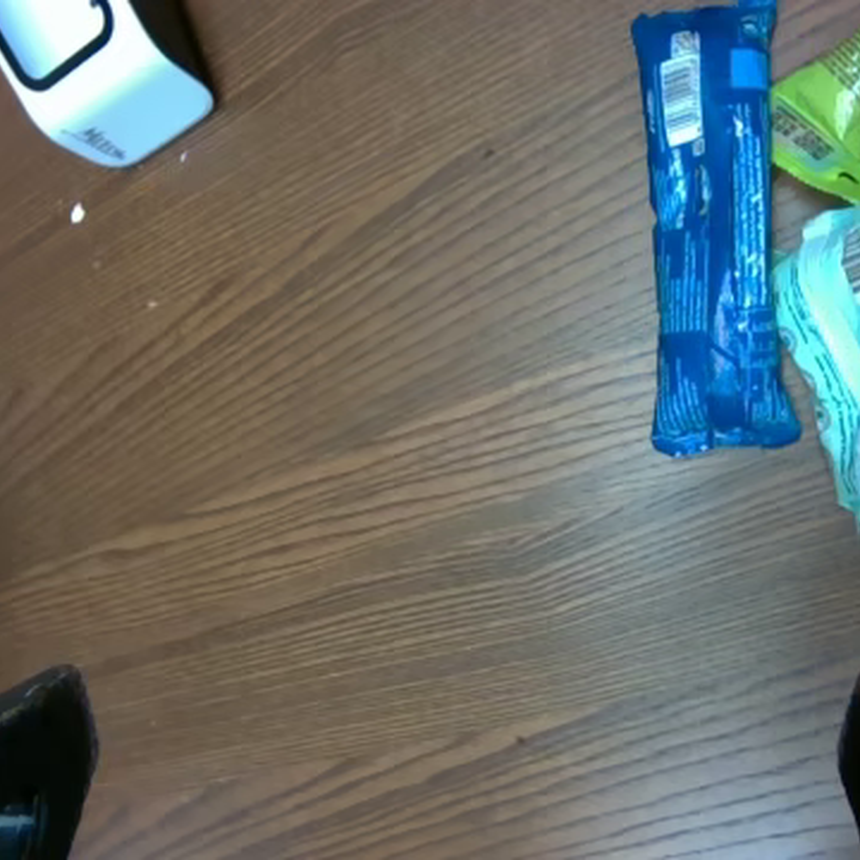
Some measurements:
> Teleop here — fingers closer to the blue packet or the white barcode scanner?
My pick is the blue packet.
